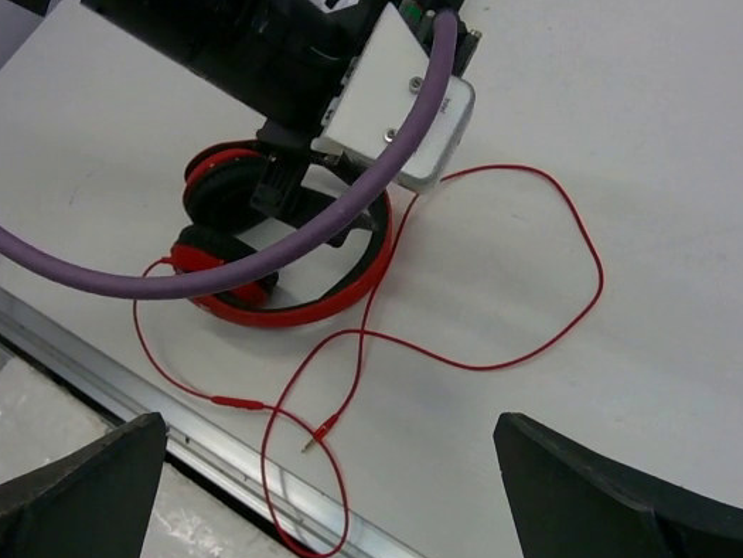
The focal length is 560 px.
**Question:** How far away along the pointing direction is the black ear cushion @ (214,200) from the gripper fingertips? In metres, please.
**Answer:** 0.307 metres

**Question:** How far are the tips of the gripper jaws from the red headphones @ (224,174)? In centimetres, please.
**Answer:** 34.6 centimetres

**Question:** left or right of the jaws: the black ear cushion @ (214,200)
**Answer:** Left

